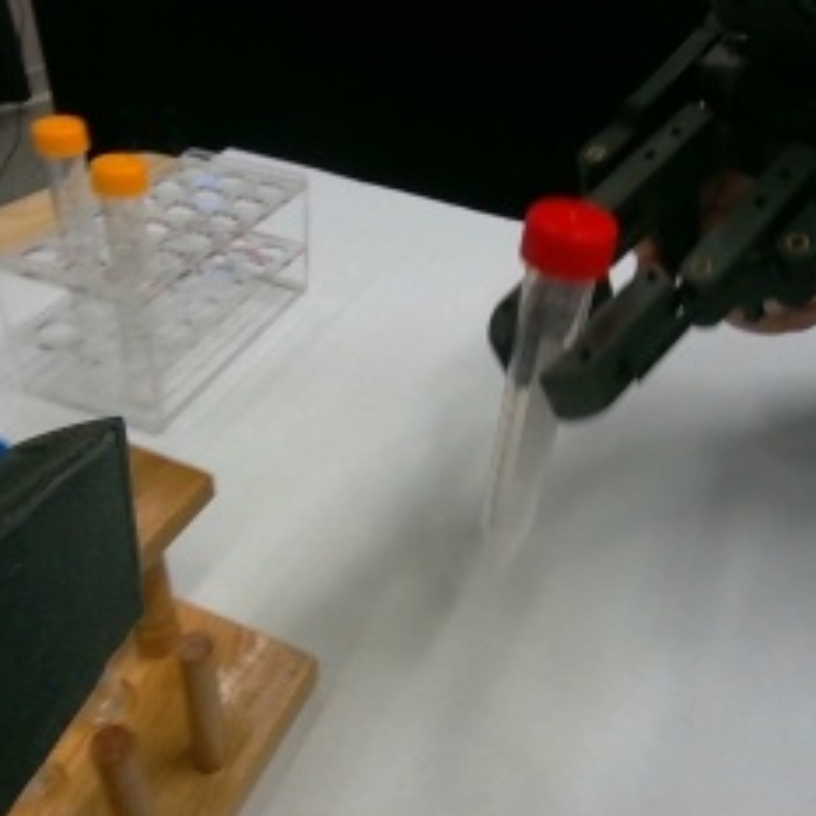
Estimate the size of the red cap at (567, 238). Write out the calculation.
Real span: about 2.0 cm
Opposite edges: (523, 231), (613, 246)
Span in pixels = sqrt((613 - 523)^2 + (246 - 231)^2) = 91 px
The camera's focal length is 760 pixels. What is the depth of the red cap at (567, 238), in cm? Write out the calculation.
Distance = focal length * real span / span in pixels = 760 * 2.0 / 91 = 16.7 cm
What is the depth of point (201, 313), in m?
0.39
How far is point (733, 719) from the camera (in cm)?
26.7
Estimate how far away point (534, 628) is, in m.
0.29
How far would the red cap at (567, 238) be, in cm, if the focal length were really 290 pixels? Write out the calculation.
Distance = focal length * real span / span in pixels = 290 * 2.0 / 91 = 6.4 cm
